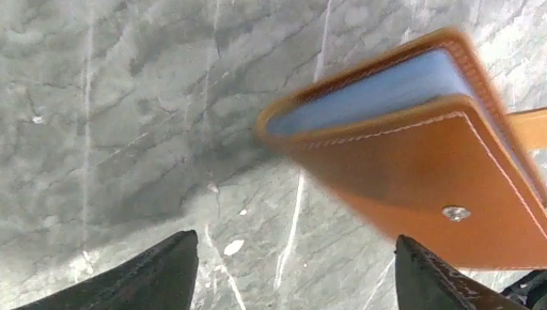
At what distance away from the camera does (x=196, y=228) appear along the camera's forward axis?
17.1 centimetres

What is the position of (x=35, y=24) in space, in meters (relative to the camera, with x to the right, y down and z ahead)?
(-0.062, -0.034, 0.128)

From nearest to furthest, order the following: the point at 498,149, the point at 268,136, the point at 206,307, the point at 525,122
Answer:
the point at 498,149
the point at 525,122
the point at 268,136
the point at 206,307

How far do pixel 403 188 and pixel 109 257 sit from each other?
0.332 feet

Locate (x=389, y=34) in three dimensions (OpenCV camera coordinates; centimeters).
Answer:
(4.5, -4.6, 17.9)

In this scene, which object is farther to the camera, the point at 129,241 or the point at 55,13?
the point at 129,241

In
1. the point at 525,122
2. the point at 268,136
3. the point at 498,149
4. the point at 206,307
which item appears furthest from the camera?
the point at 206,307

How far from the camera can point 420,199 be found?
0.146 m

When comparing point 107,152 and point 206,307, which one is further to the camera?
point 206,307

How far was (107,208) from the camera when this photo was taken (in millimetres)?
154

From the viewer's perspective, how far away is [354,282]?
8.74 inches

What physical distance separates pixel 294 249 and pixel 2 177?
110 millimetres

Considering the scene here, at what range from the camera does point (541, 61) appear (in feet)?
0.738

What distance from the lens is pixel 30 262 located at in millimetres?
149

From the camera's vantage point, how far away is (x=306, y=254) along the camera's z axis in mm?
201

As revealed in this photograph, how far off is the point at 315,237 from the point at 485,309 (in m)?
0.120

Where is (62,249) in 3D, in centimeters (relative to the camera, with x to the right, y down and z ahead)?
(-6.7, 3.1, 15.2)

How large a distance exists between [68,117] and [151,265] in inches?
2.17

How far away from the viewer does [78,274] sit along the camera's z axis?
0.157m

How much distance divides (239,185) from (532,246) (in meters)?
0.106

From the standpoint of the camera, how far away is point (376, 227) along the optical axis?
0.172 m

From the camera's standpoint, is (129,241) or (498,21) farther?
(498,21)

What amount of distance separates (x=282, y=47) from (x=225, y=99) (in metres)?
0.026
